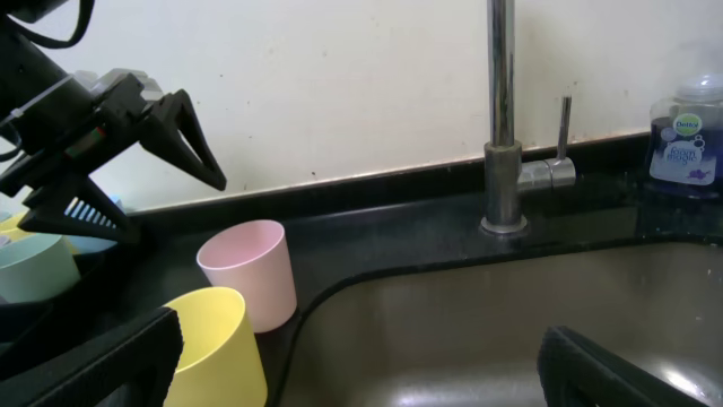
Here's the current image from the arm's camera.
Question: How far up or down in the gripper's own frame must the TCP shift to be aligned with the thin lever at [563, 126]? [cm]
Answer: down: 2.9 cm

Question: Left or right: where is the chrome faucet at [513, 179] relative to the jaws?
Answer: right

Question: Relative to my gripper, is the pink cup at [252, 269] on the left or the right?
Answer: left

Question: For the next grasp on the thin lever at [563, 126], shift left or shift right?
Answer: right

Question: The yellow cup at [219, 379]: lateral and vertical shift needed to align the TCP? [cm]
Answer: left: 8.6 cm, down: 12.1 cm

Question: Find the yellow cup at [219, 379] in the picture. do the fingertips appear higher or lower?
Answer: higher

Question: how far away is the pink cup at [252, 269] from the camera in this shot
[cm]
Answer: ~30.7 cm

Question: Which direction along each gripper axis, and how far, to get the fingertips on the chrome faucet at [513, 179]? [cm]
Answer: right: 15.7 cm, down: 8.3 cm, forward: 29.3 cm

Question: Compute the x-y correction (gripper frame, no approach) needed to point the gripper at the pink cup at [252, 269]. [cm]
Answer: left: 9.3 cm, down: 11.5 cm

